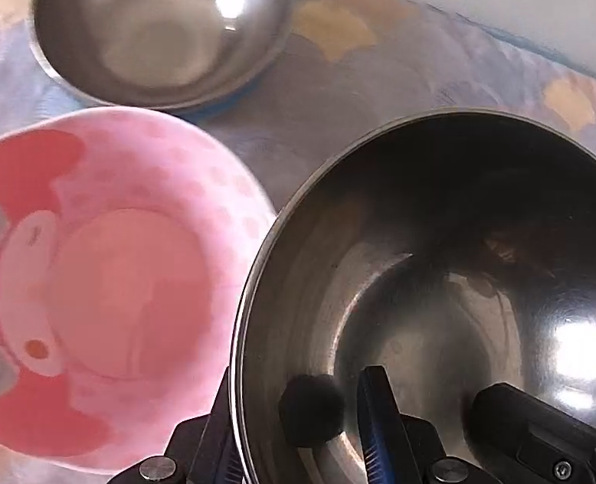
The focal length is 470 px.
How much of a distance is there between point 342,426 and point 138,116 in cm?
12.0

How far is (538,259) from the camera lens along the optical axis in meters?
0.122

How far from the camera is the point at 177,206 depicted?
7.64 inches

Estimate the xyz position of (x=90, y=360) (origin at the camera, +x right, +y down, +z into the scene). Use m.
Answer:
(-0.092, 0.051, 0.190)

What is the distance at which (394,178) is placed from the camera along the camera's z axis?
4.44 inches

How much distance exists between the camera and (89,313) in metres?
0.194

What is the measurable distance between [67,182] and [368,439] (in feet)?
0.488

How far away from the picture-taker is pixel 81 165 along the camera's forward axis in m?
0.170

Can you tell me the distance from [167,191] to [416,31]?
19.0 centimetres

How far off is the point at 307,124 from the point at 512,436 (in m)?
0.187

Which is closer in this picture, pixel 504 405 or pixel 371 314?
pixel 504 405

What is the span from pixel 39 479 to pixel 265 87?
0.766 feet

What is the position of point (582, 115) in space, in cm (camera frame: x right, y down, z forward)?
(21.4, -9.8, 30.1)

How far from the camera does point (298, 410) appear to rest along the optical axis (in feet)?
0.385

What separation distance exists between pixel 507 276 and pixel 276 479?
86mm

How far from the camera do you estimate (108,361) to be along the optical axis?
0.192 meters

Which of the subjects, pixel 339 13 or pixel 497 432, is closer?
pixel 497 432

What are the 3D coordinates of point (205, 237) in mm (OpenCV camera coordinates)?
(-40, -2, 201)

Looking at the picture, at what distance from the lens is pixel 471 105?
0.275m

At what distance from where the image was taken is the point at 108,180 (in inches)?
7.16

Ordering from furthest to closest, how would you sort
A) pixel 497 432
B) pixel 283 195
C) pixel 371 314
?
pixel 283 195 > pixel 371 314 > pixel 497 432

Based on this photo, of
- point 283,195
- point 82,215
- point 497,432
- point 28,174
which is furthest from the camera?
point 283,195

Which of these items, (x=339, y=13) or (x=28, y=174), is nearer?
(x=28, y=174)
